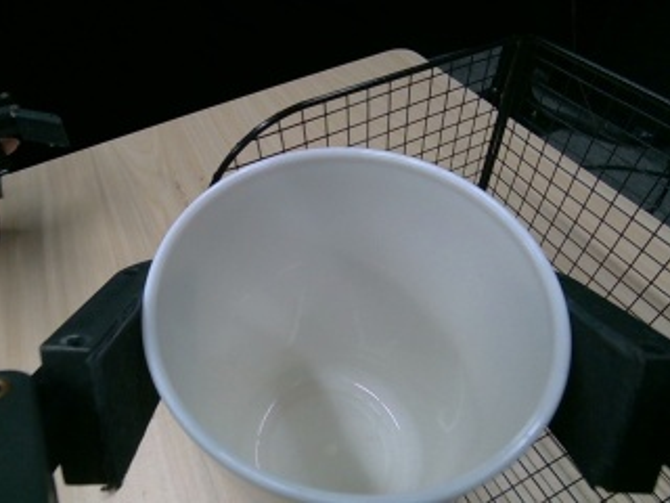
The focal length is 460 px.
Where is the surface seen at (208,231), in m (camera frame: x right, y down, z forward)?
(-0.024, -0.004, 0.084)

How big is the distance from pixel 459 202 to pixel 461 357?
0.109 ft

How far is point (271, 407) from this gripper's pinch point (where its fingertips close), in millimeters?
35

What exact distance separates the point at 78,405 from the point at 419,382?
0.075 m

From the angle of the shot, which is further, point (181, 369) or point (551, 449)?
point (551, 449)

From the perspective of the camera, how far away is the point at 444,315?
9.8cm

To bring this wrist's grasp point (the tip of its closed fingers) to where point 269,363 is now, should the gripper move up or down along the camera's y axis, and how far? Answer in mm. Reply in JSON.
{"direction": "down", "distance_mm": 19}

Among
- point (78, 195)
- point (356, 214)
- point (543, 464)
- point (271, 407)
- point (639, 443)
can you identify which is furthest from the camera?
point (78, 195)

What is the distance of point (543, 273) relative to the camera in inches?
3.00

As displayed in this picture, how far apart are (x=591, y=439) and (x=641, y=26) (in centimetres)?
167.7

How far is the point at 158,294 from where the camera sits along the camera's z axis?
0.073 m

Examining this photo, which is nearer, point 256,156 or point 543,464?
point 543,464

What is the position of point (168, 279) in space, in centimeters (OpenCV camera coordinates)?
(-2.9, 0.5, 7.7)

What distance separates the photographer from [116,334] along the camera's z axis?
0.209ft

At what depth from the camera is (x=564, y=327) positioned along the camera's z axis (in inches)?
2.87

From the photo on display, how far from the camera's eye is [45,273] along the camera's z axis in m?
0.364

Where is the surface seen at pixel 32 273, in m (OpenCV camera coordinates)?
(-0.259, 0.019, 0.364)

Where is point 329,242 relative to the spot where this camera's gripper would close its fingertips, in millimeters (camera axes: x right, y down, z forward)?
(1, -11, -14)

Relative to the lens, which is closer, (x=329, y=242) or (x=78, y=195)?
(x=329, y=242)

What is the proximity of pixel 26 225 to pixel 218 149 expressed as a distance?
0.652 feet

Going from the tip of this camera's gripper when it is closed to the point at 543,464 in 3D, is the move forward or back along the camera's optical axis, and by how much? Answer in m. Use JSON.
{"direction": "forward", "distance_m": 0.153}

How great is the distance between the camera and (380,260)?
100mm

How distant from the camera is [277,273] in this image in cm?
9.9

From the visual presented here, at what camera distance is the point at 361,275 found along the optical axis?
0.104 metres

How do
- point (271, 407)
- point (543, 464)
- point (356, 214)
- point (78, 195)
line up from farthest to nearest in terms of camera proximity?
point (78, 195), point (543, 464), point (271, 407), point (356, 214)

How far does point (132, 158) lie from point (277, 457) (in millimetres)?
434

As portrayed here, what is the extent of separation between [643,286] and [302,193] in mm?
335
